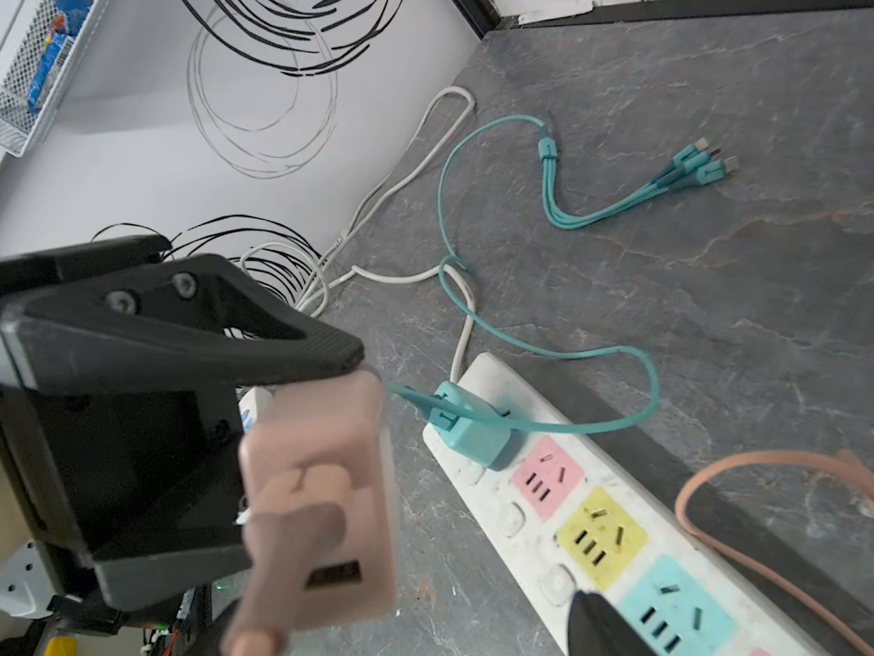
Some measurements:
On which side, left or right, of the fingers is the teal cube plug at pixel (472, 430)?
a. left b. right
b.
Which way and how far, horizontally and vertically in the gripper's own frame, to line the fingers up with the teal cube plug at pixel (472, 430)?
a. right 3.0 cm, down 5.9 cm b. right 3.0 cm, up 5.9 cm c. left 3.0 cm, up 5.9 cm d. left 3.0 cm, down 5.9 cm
a.
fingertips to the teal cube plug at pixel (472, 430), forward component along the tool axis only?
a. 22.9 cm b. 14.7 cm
b.
